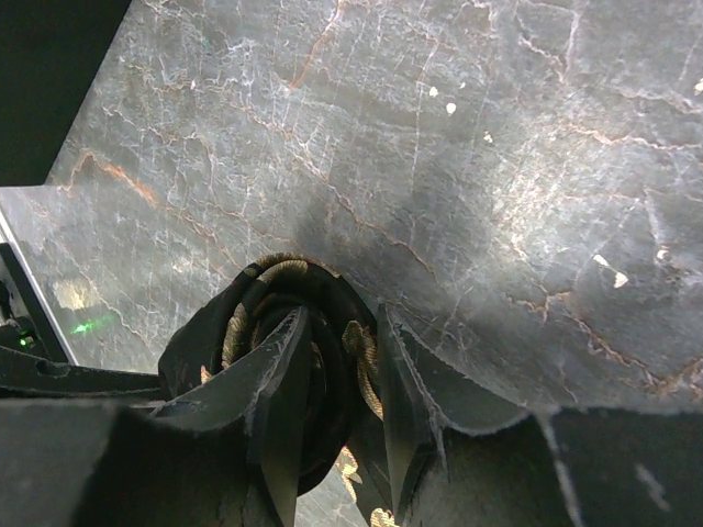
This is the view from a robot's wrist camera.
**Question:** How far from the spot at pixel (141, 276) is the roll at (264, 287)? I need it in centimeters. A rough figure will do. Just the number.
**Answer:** 13

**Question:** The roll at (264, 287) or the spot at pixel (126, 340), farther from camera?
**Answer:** spot at pixel (126, 340)

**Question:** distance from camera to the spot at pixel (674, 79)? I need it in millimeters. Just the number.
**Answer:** 97

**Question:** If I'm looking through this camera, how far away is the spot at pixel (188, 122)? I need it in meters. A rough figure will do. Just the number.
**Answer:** 0.21

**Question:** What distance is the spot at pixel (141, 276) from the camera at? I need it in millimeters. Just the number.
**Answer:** 254

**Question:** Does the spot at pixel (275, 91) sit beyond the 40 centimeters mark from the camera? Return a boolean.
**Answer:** false

